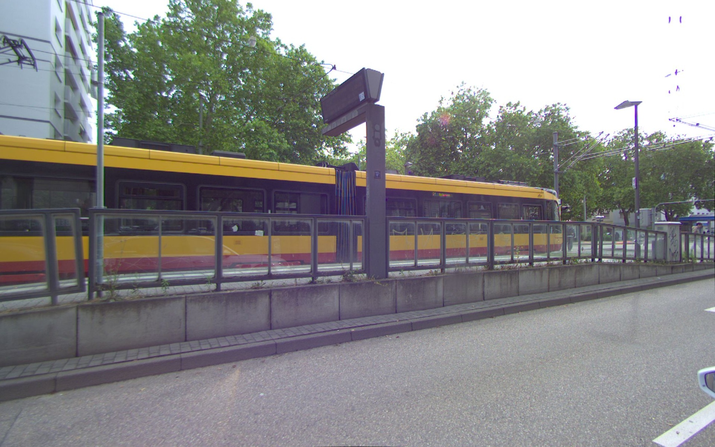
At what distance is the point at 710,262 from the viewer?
1264cm

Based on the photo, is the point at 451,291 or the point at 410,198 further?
the point at 410,198

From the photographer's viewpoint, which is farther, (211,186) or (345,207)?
(345,207)

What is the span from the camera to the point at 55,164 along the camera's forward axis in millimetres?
8244

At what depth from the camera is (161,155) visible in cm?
934

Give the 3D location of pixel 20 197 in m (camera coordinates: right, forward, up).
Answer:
(-9.00, 9.71, 0.72)

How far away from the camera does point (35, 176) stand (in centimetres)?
804

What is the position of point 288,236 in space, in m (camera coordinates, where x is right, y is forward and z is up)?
(-2.14, 10.97, -0.29)

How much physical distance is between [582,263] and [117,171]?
443 inches

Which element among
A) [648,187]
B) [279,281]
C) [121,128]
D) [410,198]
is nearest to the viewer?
[279,281]

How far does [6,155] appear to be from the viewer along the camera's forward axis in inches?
309

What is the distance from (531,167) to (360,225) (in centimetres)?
4225

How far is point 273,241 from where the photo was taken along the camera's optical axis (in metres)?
10.8

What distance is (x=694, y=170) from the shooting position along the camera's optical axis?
236 ft

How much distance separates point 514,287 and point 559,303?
84 centimetres

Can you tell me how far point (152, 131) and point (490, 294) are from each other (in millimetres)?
27670

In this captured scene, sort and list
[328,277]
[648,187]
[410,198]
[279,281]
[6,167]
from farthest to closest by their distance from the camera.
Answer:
[648,187] > [410,198] > [6,167] > [328,277] > [279,281]

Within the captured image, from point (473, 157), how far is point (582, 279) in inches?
1821

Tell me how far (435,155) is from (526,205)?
120 feet

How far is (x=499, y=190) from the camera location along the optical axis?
16085 millimetres

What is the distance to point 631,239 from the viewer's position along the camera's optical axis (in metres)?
10.0

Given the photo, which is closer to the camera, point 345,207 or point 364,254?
point 364,254

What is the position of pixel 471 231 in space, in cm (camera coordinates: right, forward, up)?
(453, 1494, -21)
